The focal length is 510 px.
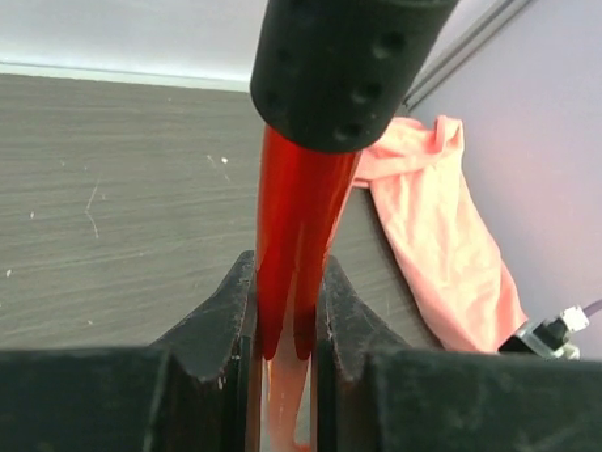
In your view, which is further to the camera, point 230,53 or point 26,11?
point 230,53

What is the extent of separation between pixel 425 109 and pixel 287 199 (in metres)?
0.88

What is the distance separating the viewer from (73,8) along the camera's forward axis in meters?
0.49

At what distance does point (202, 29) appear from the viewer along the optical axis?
22.83 inches

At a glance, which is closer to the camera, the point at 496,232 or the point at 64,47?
the point at 64,47

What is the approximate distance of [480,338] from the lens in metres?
0.65

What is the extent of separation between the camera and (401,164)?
0.68 meters

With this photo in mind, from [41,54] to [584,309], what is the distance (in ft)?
2.52

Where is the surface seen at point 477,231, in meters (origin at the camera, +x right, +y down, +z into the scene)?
(0.253, 0.007, 0.742)

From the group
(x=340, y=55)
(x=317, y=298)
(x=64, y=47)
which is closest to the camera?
(x=340, y=55)

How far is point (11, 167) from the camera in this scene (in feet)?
1.48

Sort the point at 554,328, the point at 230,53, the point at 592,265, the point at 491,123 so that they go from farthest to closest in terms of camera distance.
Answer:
the point at 491,123
the point at 592,265
the point at 230,53
the point at 554,328

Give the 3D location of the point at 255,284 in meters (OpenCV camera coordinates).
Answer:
(-0.010, 0.013, 0.115)

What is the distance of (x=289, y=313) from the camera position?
0.11m

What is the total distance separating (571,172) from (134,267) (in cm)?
61.0

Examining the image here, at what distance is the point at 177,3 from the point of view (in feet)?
1.74

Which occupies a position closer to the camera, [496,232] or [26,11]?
[26,11]

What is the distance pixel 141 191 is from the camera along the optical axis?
0.51 metres

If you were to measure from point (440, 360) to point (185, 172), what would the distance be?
54.1 cm

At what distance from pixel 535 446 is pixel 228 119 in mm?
621

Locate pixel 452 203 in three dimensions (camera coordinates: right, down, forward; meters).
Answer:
(0.207, -0.031, 0.707)

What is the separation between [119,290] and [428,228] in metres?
0.40

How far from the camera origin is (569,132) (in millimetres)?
727
